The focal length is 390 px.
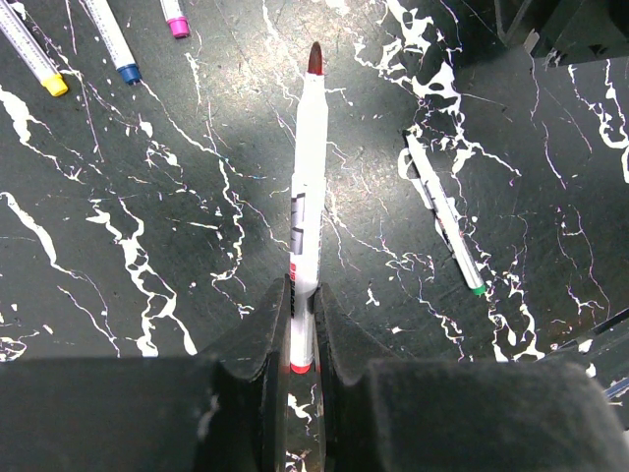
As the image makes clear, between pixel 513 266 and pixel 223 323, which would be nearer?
pixel 223 323

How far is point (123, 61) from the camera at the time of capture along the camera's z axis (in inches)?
8.00

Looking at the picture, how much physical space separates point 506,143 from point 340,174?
0.381 ft

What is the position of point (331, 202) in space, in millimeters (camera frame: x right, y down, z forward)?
(16, -24, 252)

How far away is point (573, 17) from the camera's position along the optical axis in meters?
0.151

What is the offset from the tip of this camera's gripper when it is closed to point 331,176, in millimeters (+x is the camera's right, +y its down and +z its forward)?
(17, -58, 98)

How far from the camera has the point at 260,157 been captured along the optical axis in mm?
238

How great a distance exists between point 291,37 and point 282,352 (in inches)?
7.75

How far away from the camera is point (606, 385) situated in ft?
1.121

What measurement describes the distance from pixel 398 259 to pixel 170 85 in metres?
0.183

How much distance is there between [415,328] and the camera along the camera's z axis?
0.954 ft

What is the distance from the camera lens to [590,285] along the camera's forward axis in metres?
0.304

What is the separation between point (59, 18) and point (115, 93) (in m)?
0.044

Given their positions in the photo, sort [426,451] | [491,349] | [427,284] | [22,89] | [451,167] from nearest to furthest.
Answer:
[426,451] → [22,89] → [451,167] → [427,284] → [491,349]

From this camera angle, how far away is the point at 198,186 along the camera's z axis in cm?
23.7

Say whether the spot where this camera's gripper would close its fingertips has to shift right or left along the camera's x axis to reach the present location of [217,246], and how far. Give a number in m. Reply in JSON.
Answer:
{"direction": "left", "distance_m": 0.056}

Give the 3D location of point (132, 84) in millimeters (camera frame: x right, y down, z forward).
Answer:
(-99, -87, 215)

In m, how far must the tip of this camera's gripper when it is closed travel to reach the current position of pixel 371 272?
0.131

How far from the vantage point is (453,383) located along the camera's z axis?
0.107 feet

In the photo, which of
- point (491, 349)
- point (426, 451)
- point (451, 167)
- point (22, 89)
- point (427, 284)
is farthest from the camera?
point (491, 349)

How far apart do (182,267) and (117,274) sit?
0.134 ft

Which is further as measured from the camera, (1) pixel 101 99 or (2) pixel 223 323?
(2) pixel 223 323

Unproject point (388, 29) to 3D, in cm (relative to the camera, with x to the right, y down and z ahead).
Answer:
(4.8, -12.4, 22.7)

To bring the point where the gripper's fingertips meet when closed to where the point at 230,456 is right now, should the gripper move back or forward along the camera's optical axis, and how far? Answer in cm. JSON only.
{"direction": "back", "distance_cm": 10.6}

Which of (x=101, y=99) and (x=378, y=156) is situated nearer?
(x=101, y=99)

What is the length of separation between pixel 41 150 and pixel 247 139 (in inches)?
4.61

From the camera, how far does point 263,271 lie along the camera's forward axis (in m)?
0.260
